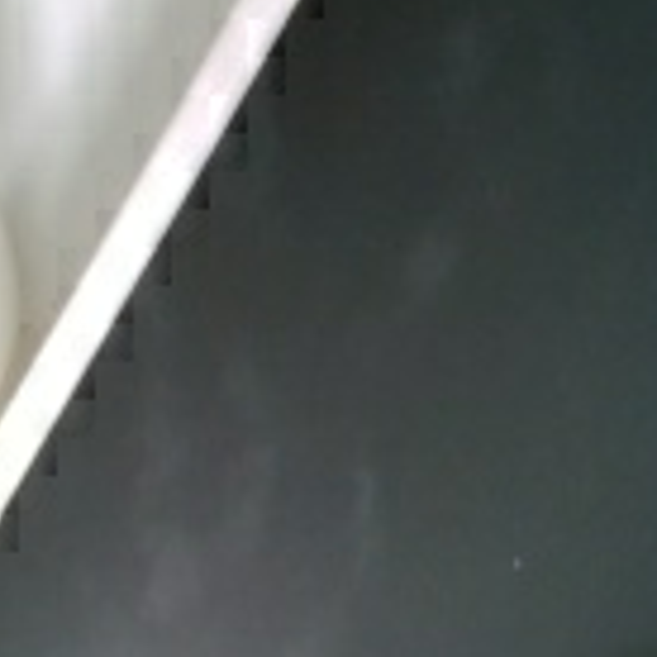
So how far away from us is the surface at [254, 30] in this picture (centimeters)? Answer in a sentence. The distance between the lens and the surface at [254, 30] is 12.0 cm.
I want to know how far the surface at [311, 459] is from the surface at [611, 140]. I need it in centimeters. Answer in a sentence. Taking depth into account, the surface at [311, 459] and the surface at [611, 140] are 7.3 cm apart.
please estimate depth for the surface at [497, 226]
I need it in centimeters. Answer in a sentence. The surface at [497, 226] has a depth from the camera of 16.2 cm.
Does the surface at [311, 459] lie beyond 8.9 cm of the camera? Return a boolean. true
